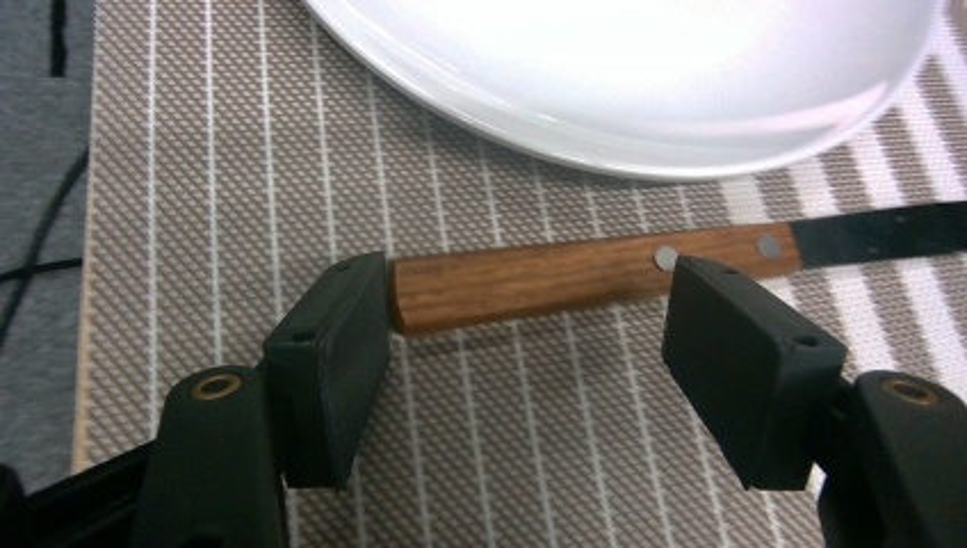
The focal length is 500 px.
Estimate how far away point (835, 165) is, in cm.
14.1
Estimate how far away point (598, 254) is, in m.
0.109
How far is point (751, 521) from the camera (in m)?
0.110
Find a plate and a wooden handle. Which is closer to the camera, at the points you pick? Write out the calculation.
Plate: at (680, 90), depth ~ 13.2 cm
Wooden handle: at (457, 291), depth ~ 10.1 cm
Depths: 10.1 < 13.2
Closer to the camera: wooden handle
